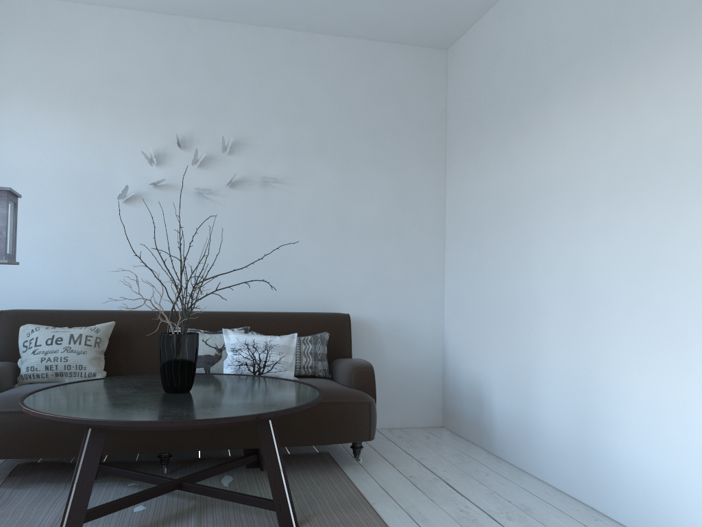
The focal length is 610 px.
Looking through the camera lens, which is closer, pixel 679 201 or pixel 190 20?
pixel 679 201

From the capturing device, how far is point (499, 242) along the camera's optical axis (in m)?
3.72

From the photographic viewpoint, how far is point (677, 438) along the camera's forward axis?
7.61 feet

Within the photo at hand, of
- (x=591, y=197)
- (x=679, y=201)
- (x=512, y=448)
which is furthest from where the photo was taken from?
(x=512, y=448)

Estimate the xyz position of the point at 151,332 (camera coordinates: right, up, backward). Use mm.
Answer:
(-1228, -355, -3734)

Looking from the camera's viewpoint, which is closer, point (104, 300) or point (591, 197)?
point (591, 197)

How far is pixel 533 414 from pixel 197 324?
207cm

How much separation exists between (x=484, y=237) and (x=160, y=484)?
7.82ft

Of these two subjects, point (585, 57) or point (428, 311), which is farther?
point (428, 311)

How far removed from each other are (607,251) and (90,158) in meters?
3.14

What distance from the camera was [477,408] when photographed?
12.9ft

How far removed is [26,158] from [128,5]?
1.19m

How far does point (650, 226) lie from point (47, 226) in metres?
3.43

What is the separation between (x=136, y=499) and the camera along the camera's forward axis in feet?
8.27

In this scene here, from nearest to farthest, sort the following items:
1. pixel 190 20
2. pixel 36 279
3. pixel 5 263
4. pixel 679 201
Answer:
pixel 679 201
pixel 5 263
pixel 36 279
pixel 190 20

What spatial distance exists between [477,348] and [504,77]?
67.2 inches

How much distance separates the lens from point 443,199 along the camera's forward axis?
4.53 m

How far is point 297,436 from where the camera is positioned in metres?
3.22

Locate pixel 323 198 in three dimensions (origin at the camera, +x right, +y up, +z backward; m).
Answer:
(-0.20, 0.54, -4.30)

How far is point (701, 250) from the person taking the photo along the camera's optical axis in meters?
2.23

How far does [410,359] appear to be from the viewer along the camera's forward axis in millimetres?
4431

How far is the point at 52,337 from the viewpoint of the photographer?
3.44 meters

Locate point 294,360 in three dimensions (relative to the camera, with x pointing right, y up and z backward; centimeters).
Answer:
(-34, -52, -368)
